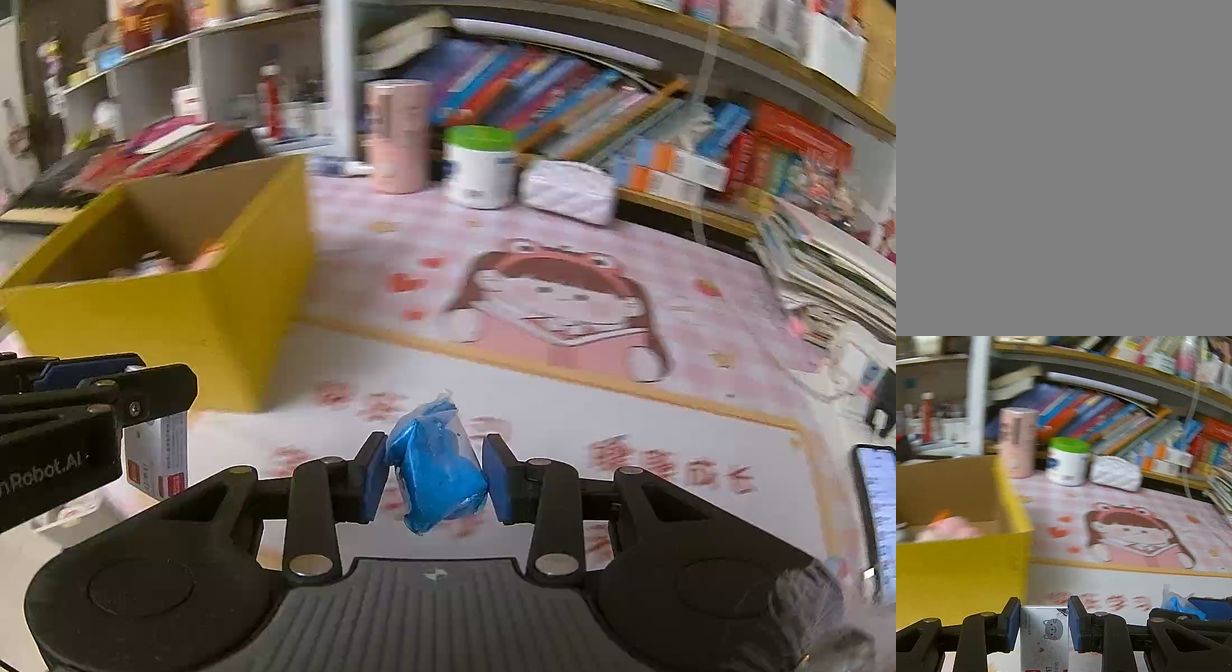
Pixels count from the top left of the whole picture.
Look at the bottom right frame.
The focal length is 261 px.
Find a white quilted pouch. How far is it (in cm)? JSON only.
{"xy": [1117, 471], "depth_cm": 62.0}
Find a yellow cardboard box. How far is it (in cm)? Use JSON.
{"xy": [913, 567], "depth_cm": 20.6}
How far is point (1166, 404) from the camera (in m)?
0.684
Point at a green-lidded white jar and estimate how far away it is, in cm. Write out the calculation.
Position in the image: (1067, 461)
Edge pixels: (1048, 458), (1088, 465)
Apparent span = √((1088 - 1048)² + (465 - 458)²) = 41 px
Actual span ≈ 9.9 cm
Distance from the camera = focal length × actual span / apparent span = 261 × 9.9 / 41 = 63.0 cm
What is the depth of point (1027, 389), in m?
0.617
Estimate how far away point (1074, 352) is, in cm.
53.6
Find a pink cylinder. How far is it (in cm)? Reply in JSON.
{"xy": [1017, 441], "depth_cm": 57.2}
